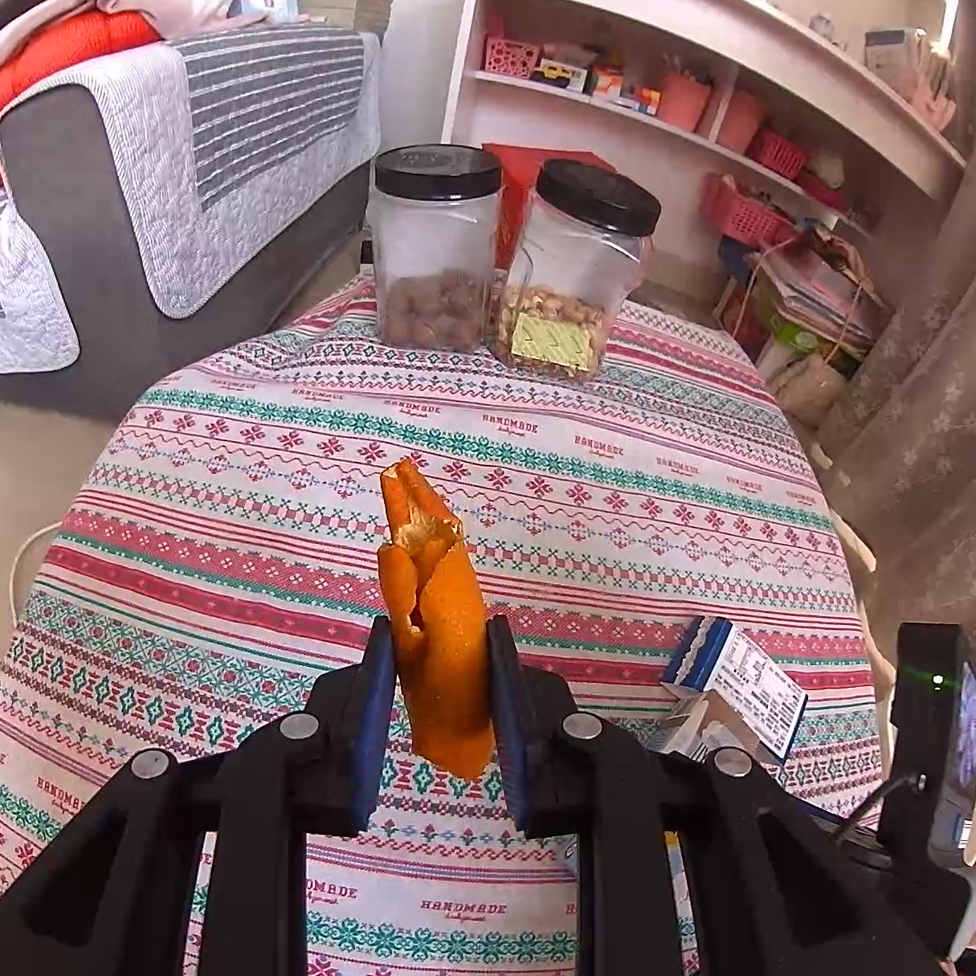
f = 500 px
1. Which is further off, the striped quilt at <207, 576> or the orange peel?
The striped quilt.
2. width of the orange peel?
2.1 centimetres.
